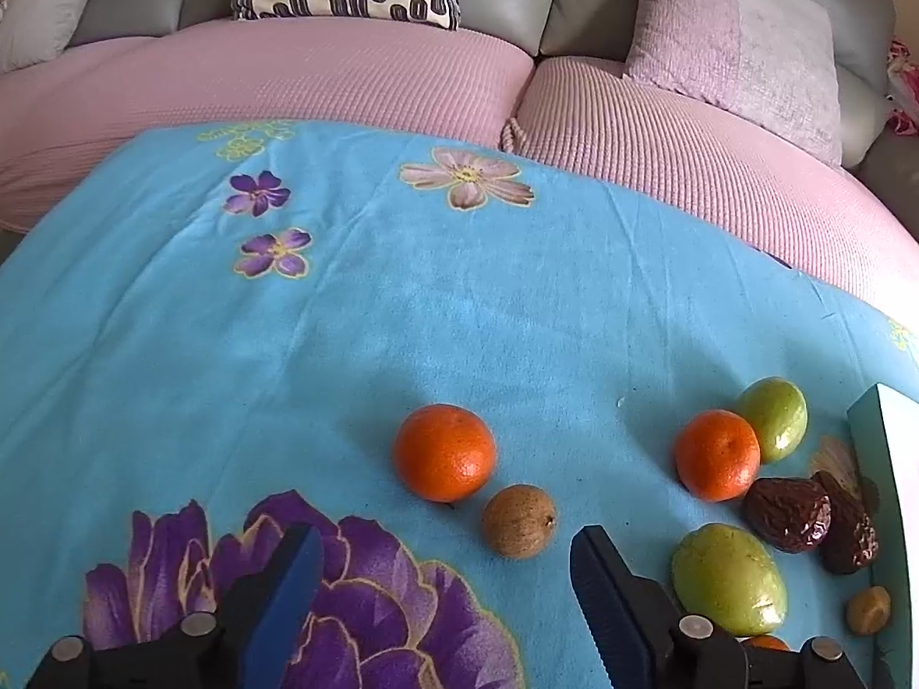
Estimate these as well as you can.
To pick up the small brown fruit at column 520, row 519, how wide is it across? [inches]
1.0 in
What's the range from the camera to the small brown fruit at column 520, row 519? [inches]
6.0 in
